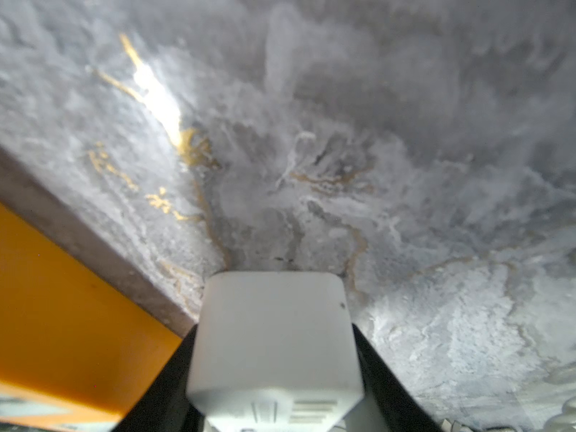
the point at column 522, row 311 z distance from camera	10.8 cm
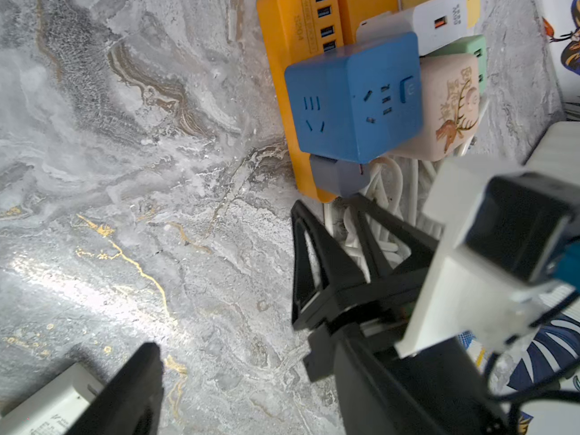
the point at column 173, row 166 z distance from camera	21.3 cm
